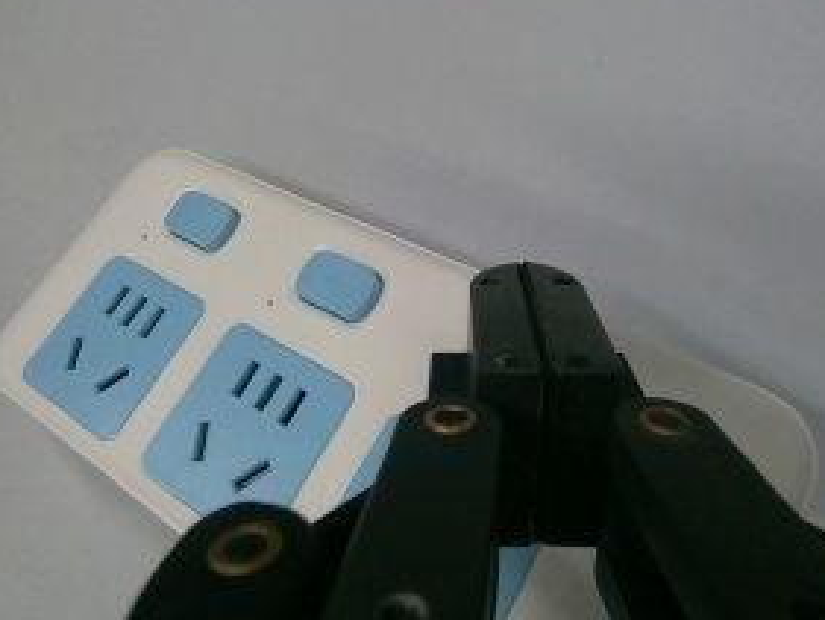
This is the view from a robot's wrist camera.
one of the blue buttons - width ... 0.012 meters
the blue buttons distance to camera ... 0.132 meters
